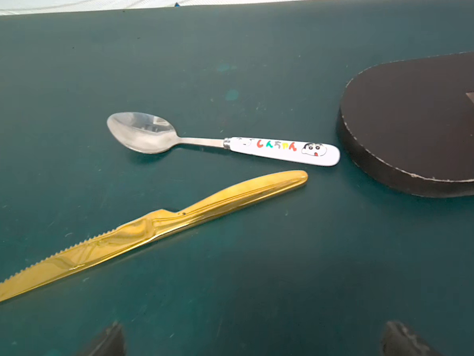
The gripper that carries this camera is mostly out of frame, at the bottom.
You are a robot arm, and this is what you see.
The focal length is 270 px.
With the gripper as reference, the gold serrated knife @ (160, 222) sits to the left.
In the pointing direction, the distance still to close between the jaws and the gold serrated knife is 0.099 m.
